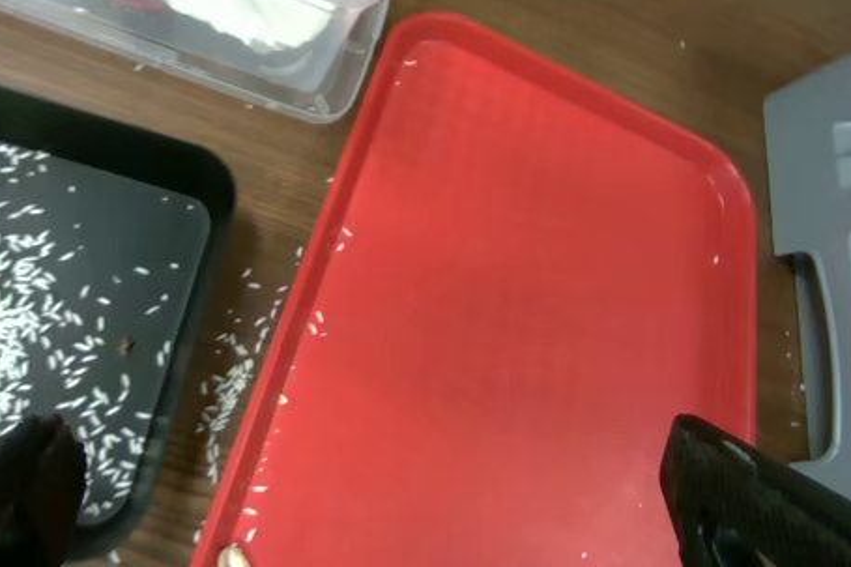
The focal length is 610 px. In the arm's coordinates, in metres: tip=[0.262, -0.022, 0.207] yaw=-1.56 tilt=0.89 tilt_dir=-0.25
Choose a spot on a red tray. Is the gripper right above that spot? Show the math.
Red tray: at (519, 315)
Going straight down, the gripper lands at: (233, 471)
Error right in the image: about 0.165 m
Error up in the image: about 0.091 m
Image right, in the arm's axes = (cos(yaw), sin(yaw)) = (cos(-1.56), sin(-1.56)) = (0.011, -1.000)
Image up, in the arm's axes = (-sin(yaw), cos(yaw)) = (1.000, 0.011)
Move = error right * image right + error up * image up = 0.165 * (0.011, -1.000) + 0.091 * (1.000, 0.011) = (0.093, -0.164) m
New position = tip + move = (0.262, -0.022) + (0.093, -0.164) = (0.355, -0.186) m
Distance to move = sqrt(0.093^2 + (-0.164)^2) = 0.189 m
Lined up (within 0.02 m)? 0.189 >= 0.02, so no
